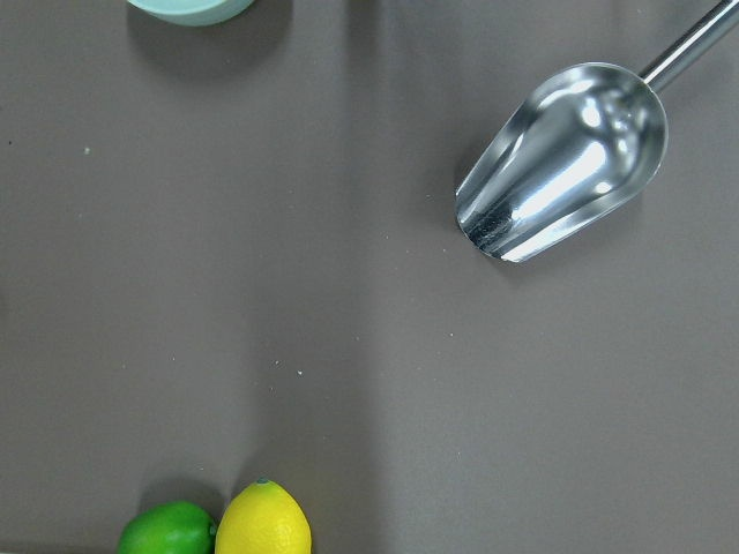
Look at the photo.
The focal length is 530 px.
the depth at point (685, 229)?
14.9 in

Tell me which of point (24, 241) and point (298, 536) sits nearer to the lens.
Point (298, 536)

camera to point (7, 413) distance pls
16.8 in

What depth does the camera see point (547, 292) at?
15.3 in

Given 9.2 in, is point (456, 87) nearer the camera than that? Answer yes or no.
No

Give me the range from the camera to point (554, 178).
14.5 in

